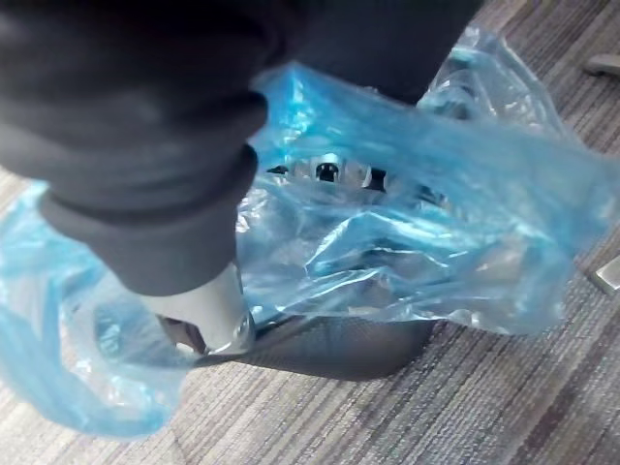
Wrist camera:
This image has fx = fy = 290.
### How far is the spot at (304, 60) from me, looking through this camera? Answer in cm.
11.6 cm

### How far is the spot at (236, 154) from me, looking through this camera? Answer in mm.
64 mm

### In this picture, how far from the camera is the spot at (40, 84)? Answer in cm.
4.3 cm

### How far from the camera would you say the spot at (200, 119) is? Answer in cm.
5.3 cm

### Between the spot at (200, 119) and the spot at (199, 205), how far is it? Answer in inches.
0.8 in

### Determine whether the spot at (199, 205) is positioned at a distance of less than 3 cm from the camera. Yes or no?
no

